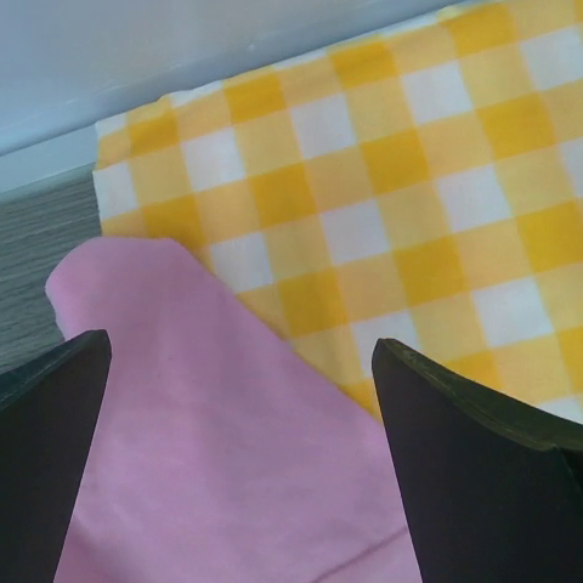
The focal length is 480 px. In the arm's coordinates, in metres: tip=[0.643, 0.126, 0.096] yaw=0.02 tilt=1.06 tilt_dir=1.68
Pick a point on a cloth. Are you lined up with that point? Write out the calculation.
Cloth: at (417, 182)
Spot straight below the gripper: (264, 357)
Gap right in the picture ≈ 0.068 m
Gap up in the picture ≈ 0.076 m
Picture right, in the arm's axes = (cos(yaw), sin(yaw)) = (cos(0.02), sin(0.02)) = (1.000, 0.020)
Picture up, in the arm's axes = (-sin(yaw), cos(yaw)) = (-0.020, 1.000)
Move = gap right * picture right + gap up * picture up = 0.068 * (1.000, 0.020) + 0.076 * (-0.020, 1.000) = (0.066, 0.077) m
New position = tip + move = (0.643, 0.126) + (0.066, 0.077) = (0.709, 0.203) m
Distance to move = sqrt(0.066^2 + 0.077^2) = 0.101 m
Lined up (within 0.02 m)? 0.101 >= 0.02, so no
